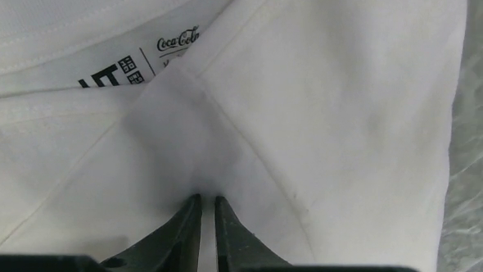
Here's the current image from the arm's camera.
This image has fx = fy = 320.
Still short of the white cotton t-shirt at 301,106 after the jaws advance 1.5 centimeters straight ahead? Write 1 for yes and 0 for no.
1
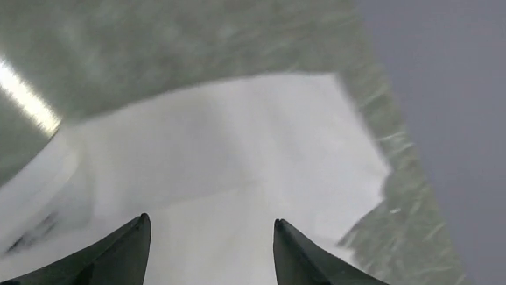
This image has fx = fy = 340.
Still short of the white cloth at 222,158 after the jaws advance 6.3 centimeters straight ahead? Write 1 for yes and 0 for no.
1
